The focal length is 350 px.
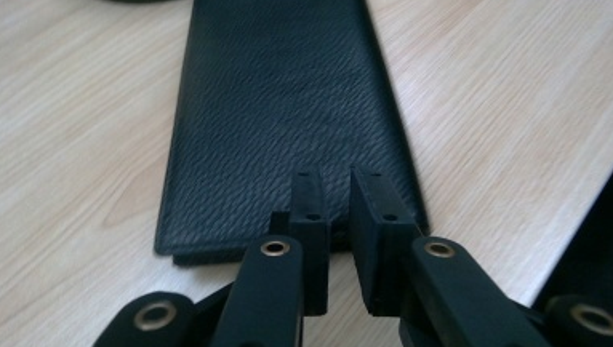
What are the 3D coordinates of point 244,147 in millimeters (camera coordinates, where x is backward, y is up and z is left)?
(-138, 10, 25)

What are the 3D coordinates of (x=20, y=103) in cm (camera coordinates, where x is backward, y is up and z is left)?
(-18.6, 3.8, 15.6)

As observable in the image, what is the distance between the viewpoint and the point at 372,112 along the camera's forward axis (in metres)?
0.14

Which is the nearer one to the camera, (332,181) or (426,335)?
(426,335)

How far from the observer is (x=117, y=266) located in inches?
5.26

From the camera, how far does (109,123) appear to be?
0.17 meters

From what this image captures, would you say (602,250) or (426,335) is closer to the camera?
(426,335)

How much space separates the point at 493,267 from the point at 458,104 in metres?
0.07

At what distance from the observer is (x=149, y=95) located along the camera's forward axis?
180 mm

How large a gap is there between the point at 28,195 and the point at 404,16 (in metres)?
0.21

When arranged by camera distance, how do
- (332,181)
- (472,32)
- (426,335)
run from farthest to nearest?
1. (472,32)
2. (332,181)
3. (426,335)

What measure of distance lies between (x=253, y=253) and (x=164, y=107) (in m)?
0.13

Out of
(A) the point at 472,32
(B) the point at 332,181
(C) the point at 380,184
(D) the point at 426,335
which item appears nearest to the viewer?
(D) the point at 426,335

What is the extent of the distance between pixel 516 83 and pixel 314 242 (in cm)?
14.3

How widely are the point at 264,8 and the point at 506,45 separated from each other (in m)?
0.13

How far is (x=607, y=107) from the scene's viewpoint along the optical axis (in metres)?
0.15

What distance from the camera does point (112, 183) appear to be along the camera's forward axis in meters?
0.15

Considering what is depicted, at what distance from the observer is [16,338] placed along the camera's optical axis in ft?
0.40

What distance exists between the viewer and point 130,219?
144mm

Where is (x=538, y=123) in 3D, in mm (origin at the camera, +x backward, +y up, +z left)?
(-152, 22, -101)

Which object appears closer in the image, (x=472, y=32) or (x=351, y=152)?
(x=351, y=152)

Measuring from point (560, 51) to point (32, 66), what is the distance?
28.8 centimetres

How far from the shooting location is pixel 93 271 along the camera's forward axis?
5.25 inches
